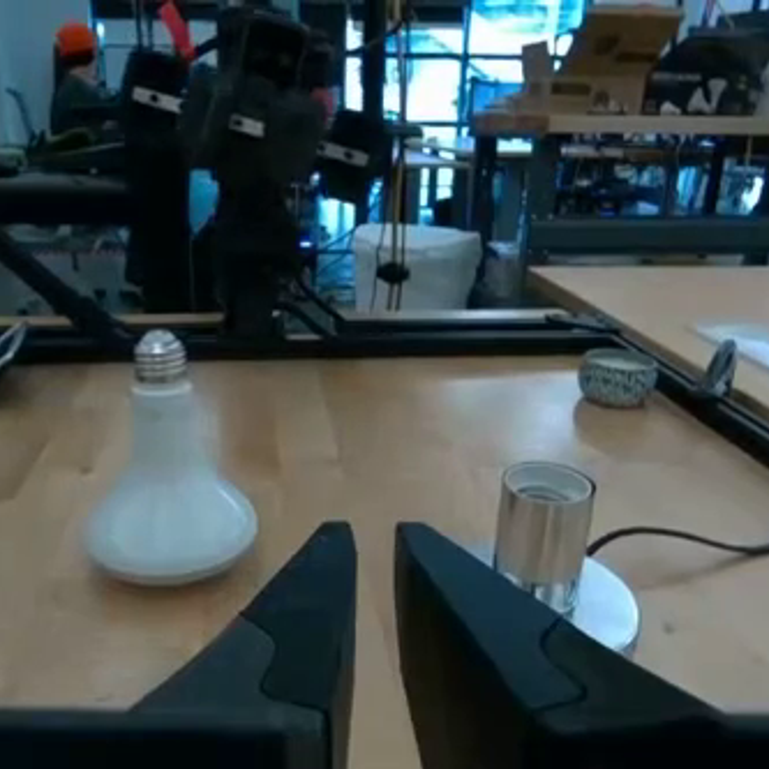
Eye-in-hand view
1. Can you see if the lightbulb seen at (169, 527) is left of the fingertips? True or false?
true
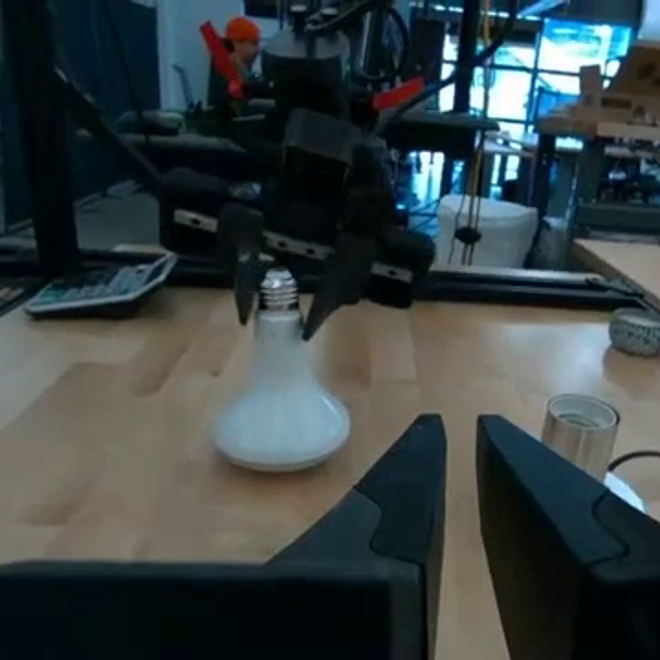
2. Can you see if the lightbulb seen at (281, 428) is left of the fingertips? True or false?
true
